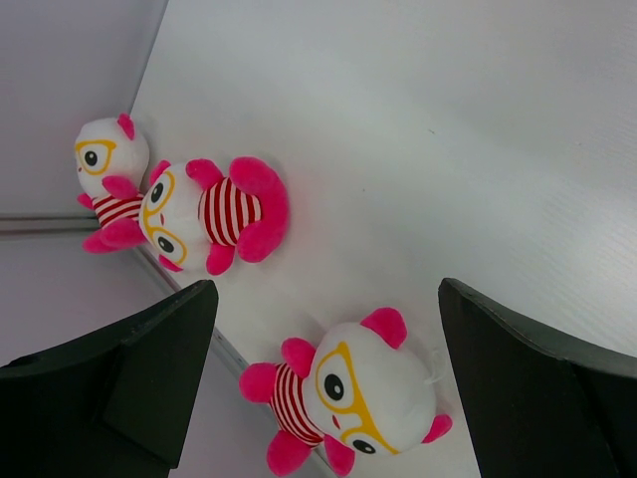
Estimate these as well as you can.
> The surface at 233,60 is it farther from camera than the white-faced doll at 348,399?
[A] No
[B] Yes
B
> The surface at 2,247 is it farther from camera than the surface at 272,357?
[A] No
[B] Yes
B
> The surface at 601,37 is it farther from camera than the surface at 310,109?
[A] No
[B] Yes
A
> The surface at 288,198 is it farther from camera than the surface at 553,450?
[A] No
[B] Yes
B
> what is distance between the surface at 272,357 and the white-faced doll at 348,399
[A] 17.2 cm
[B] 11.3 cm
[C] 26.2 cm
A
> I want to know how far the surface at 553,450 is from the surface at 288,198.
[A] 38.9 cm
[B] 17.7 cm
A
